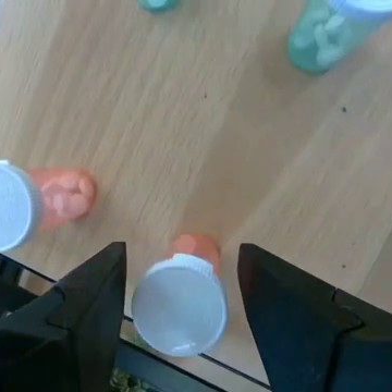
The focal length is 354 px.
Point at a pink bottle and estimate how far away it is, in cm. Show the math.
Location: (177, 300)
Endpoints: (131, 303), (224, 289)
Span in pixels = sqrt((224 - 131)^2 + (303 - 289)^2) = 94 px
Actual span ≈ 2.5 cm
Distance from the camera = focal length * actual span / span in pixels = 354 * 2.5 / 94 = 9.4 cm
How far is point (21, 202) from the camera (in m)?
0.099
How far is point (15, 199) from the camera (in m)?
0.099
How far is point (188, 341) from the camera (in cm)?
9.5
